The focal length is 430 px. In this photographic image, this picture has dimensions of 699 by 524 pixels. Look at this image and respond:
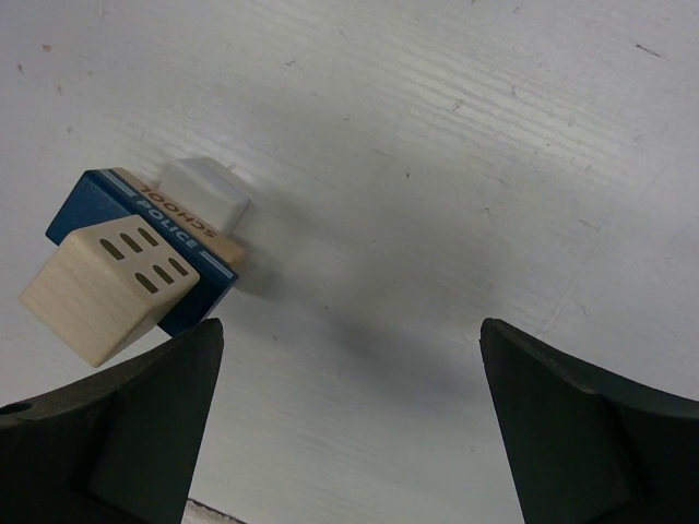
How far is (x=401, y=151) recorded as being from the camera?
165 mm

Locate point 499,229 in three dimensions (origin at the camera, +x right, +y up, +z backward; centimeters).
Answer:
(5.5, 1.5, -16.8)

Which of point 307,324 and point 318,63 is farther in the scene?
point 307,324

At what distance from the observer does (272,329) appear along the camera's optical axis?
0.628ft

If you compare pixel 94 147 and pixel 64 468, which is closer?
pixel 64 468

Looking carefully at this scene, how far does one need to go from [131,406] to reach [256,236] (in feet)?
0.33

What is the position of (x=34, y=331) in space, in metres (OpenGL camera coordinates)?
(-0.156, -0.030, -0.205)

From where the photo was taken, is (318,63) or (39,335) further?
(39,335)

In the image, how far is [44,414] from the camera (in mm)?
71

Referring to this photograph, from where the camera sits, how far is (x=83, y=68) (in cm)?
16.9

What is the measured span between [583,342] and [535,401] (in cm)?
8.6

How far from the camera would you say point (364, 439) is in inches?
7.90

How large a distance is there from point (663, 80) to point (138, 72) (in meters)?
0.19

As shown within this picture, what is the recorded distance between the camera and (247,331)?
0.633 feet

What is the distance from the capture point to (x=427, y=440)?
19.7 centimetres

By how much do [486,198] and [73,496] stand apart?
15.1cm

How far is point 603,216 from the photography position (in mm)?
163

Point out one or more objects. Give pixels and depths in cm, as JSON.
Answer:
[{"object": "beige windowed block", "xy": [109, 282], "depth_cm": 11.1}, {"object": "blue POLICE block", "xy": [188, 247], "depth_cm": 14.2}, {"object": "small white block", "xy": [206, 192], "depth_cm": 16.5}]
